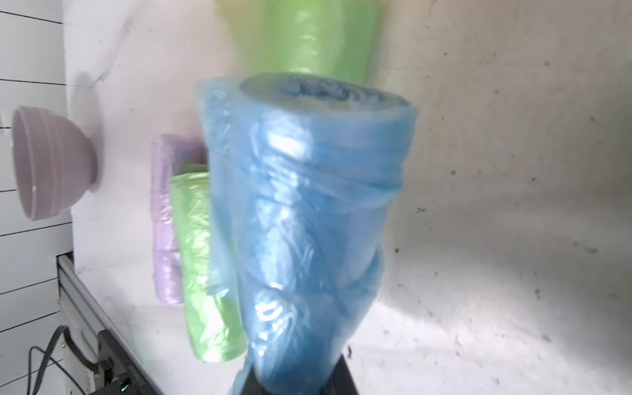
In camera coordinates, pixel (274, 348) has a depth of 7.3 cm.
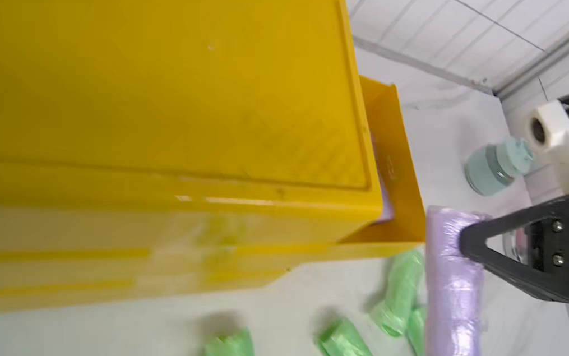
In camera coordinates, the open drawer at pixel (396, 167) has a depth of 40.0 cm.
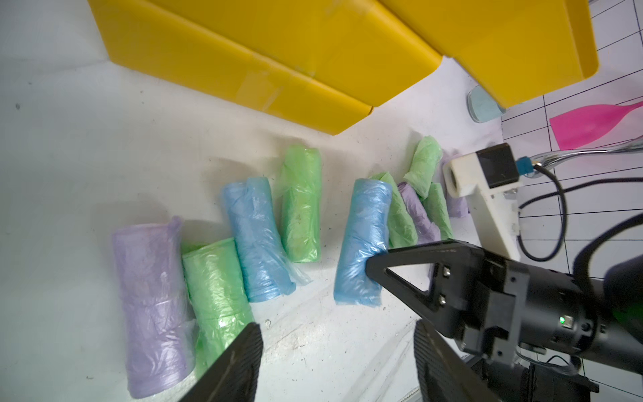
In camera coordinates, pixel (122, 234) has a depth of 14.6 cm.
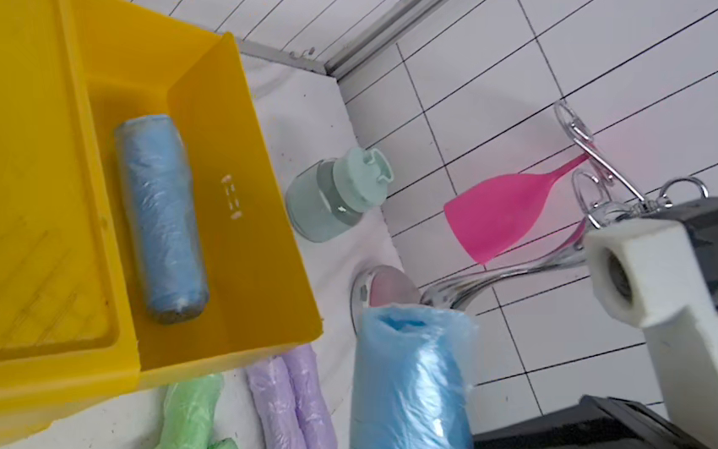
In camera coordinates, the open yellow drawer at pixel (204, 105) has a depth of 35.1 cm.
